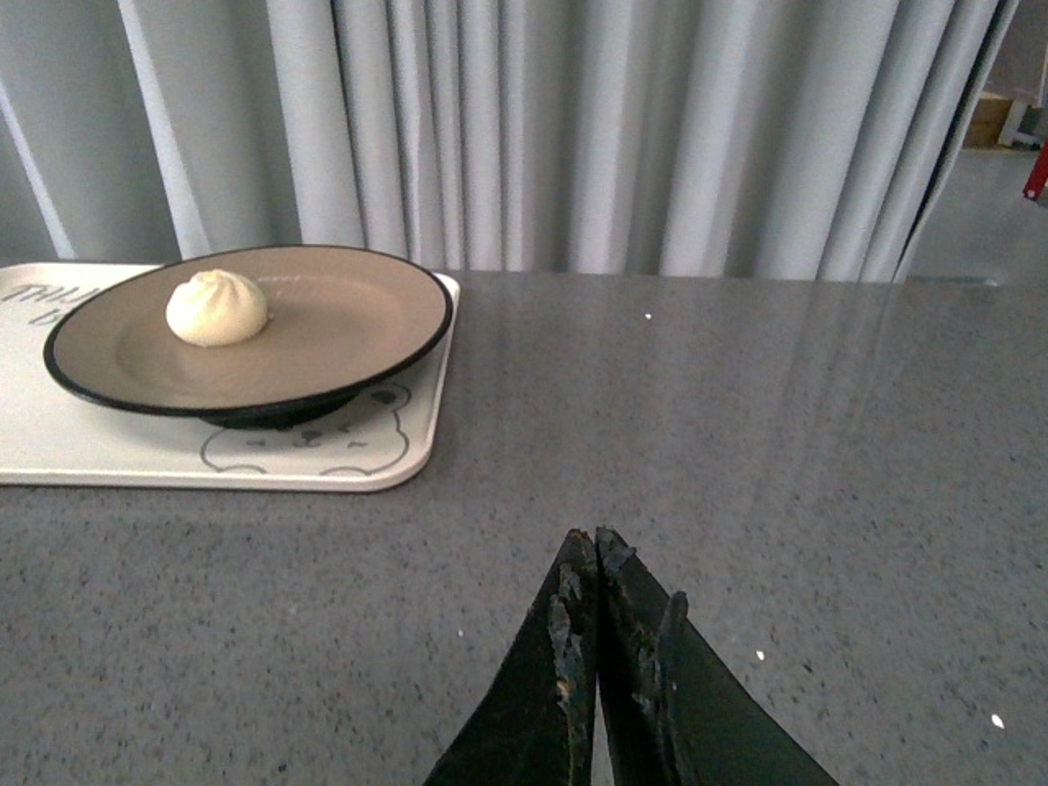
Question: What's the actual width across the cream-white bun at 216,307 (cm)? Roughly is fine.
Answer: approx. 6 cm

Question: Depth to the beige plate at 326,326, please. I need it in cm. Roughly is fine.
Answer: approx. 45 cm

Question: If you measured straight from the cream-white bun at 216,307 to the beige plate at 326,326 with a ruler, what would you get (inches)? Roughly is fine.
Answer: approx. 3 in

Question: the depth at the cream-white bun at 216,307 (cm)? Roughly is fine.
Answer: approx. 40 cm

